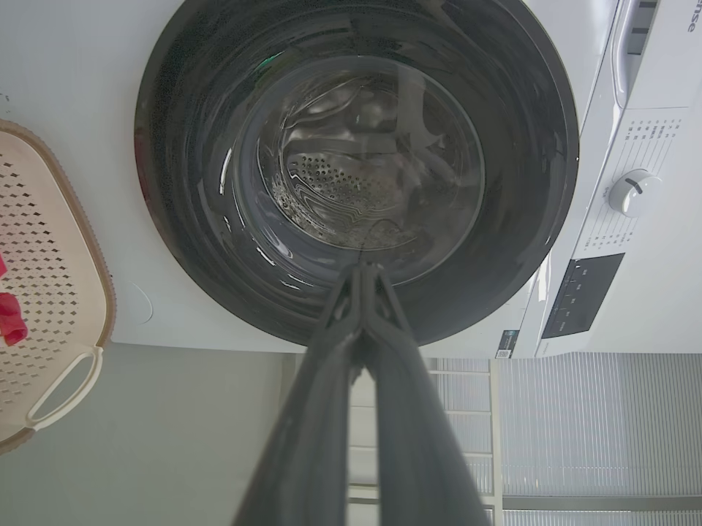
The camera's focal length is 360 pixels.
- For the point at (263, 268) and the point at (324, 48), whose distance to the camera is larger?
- The point at (263, 268) is deeper.
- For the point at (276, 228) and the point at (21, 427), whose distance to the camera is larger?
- The point at (276, 228) is deeper.
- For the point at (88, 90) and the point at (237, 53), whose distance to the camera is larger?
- The point at (88, 90) is deeper.
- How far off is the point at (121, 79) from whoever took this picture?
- About 15.6 inches.
